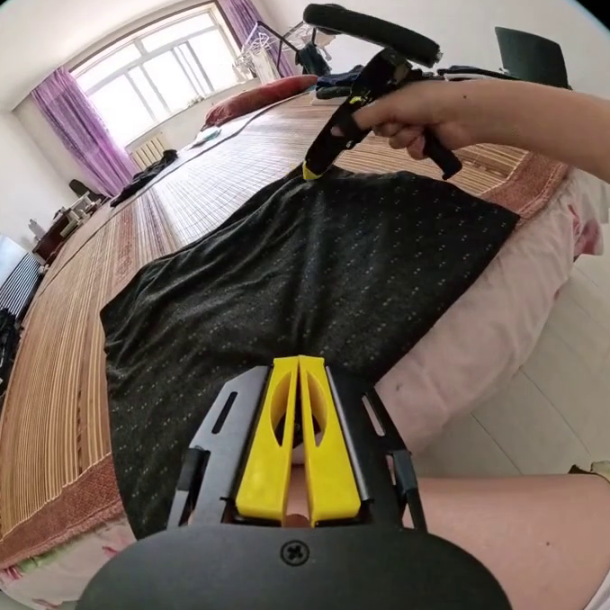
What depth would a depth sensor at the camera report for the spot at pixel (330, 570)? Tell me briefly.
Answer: 32 millimeters or so.
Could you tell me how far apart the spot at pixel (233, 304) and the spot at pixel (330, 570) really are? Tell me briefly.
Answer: Roughly 261 millimeters in a straight line.
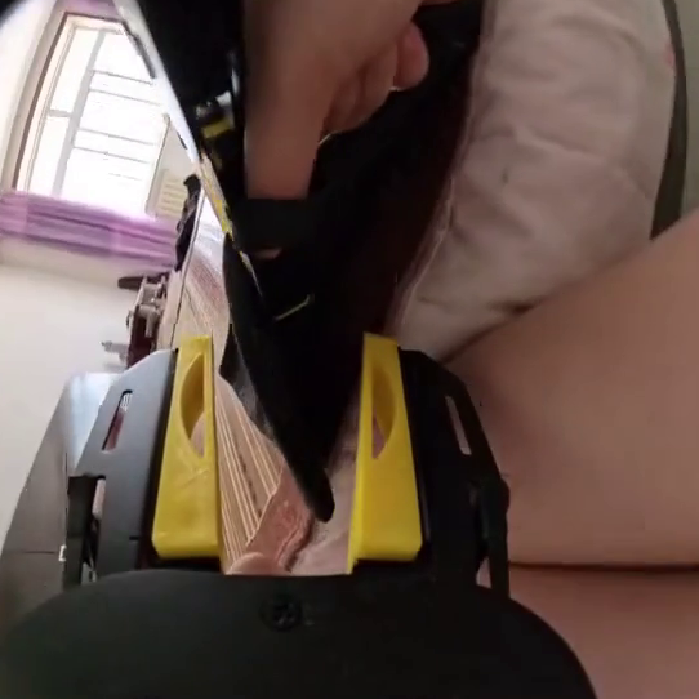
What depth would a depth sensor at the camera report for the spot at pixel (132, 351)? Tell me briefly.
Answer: 2712 millimeters or so.
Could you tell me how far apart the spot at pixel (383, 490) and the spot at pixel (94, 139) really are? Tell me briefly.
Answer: Roughly 5751 millimeters in a straight line.
